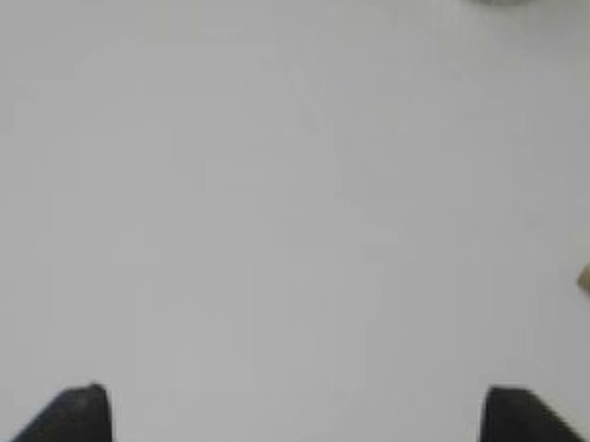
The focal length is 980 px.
- pixel (547, 401) depth estimate (cm): 35.5
- depth to pixel (545, 237) (cm): 39.0
- sensor-to-pixel (49, 133) distance (cm): 40.1
- pixel (299, 89) camera depth (cm): 42.2
- real distance pixel (547, 401) to pixel (45, 317) (cm): 18.3
- pixel (45, 317) distance from lens (cm): 35.9
